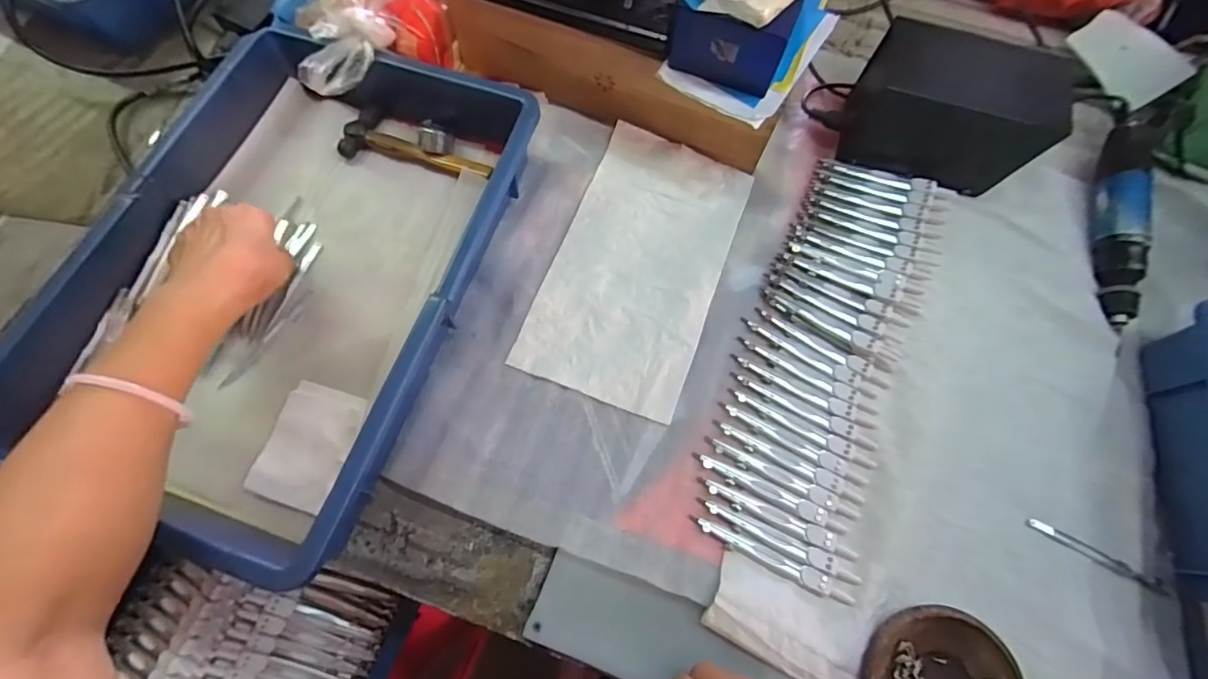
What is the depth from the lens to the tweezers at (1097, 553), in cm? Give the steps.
Opposite edges: (1025, 521), (1169, 593)
Real size parallel to the image plane ≈ 12.7 cm
Size in the image = √((1169 - 1025)² + (593 - 521)²) = 161 px
Focal length ≈ 510 px
Depth = focal length · real size / size in the image = 510 · 12.7 / 161 = 40.2 cm
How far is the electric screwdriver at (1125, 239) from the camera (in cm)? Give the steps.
Opposite edges: (1125, 120), (1120, 332)
Real size parallel to the image plane ≈ 20.6 cm
Size in the image = √((1125 - 1120)² + (332 - 120)²) = 212 px
Depth = focal length · real size / size in the image = 510 · 20.6 / 212 = 49.6 cm
